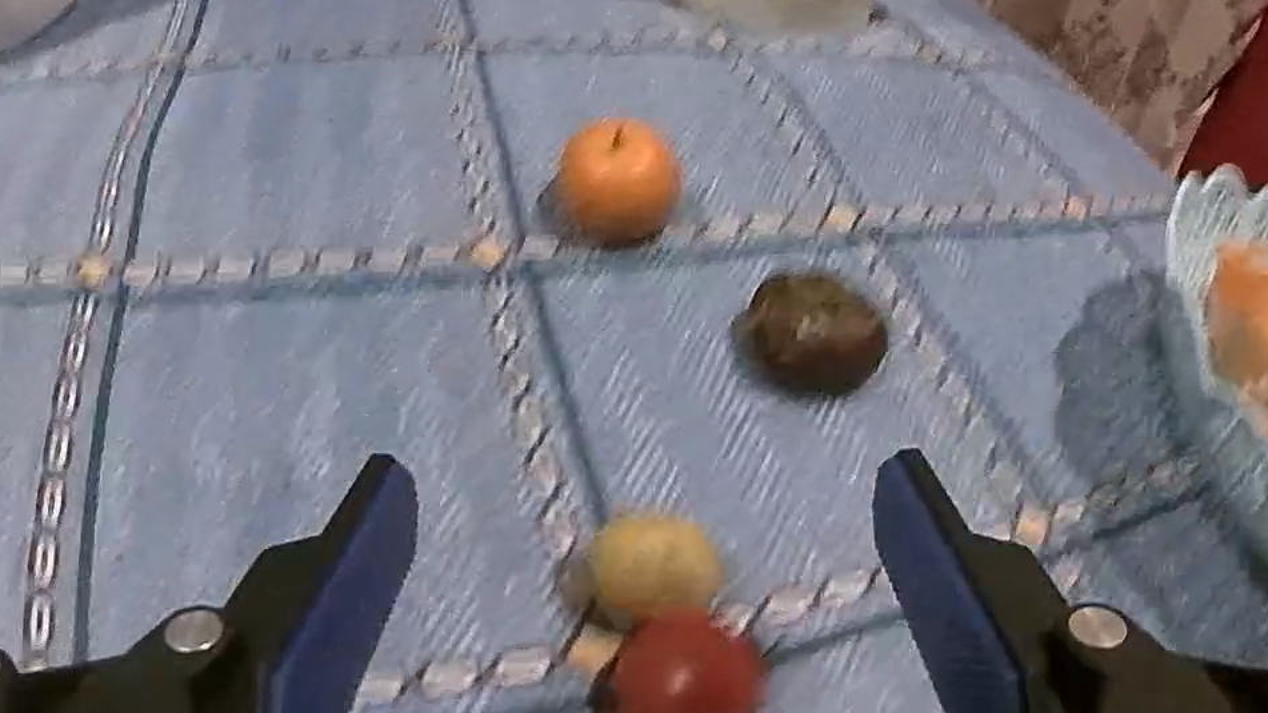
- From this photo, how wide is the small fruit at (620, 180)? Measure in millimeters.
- 39 mm
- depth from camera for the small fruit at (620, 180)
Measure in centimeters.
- 25.1 cm
